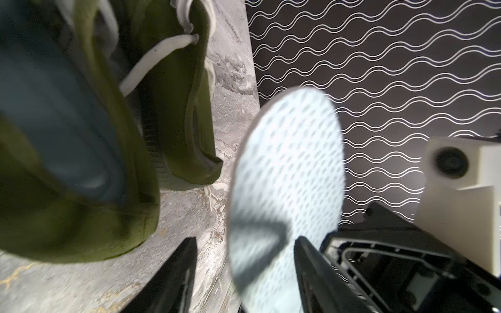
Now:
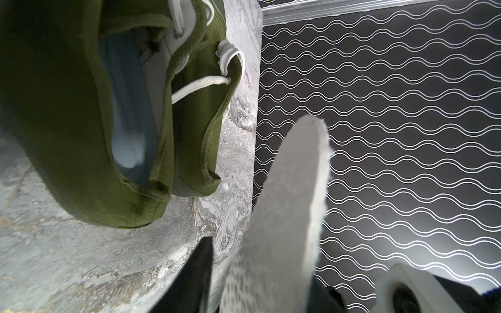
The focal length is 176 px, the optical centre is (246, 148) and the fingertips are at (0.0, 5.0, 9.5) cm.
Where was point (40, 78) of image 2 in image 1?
out of view
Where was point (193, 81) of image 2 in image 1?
[147, 53]
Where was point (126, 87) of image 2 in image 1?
[57, 87]
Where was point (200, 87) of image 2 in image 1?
[159, 59]
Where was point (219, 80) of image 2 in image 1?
[183, 40]
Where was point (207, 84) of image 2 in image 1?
[168, 51]
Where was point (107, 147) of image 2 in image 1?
[42, 180]
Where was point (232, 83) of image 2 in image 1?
[202, 41]
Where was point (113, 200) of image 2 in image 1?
[86, 234]
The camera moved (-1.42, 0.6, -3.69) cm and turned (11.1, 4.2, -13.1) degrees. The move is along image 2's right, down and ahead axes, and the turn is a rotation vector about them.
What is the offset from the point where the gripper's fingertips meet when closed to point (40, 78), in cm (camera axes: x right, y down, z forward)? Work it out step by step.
In image 1: out of view, so can't triangulate
Depth ~ 8.4 cm
Right of the camera ~ -9.9 cm
Down from the camera ~ -3.1 cm
From the fingertips = (right, down, depth) - fingertips = (-9.9, -3.1, 8.4) - (0.0, 5.0, 9.5) = (-9.9, -8.1, -1.1) cm
Would closing now pinch that exact spot? no
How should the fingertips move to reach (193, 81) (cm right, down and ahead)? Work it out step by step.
In image 1: (147, 53)
Lens distortion: small
With the camera's turn undone = (147, 53) rotated by (-11.1, -4.2, 13.1) degrees = (159, 71)
Shift in x = 159 - 193 = -34 px
Pixels from centre = 159 - 246 = -87 px
Depth = (focal length * move right - pixels from centre * move ahead) / shift = (176 * (-1.42) - (-87) * (-3.69)) / (-34) = (-249.92 - 321.03) / (-34) = -570.95 / (-34) = 16.8 cm
Right of the camera ~ -5.1 cm
Down from the camera ~ -6.0 cm
From the fingertips = (right, down, depth) - fingertips = (-5.1, -6.0, 16.8) - (0.0, 5.0, 9.5) = (-5.1, -11.0, 7.3) cm
Would closing now pinch that exact spot? no
